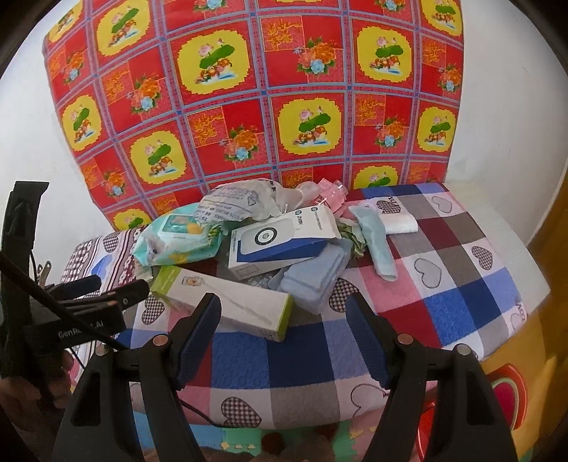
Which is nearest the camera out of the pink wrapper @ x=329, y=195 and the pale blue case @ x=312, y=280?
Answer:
the pale blue case
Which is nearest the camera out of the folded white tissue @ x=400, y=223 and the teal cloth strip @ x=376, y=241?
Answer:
the teal cloth strip
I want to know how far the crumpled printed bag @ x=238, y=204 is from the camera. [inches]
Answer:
11.5 inches
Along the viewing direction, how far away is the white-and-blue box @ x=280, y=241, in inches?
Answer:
11.1 inches
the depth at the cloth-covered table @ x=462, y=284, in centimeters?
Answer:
25.6 centimeters
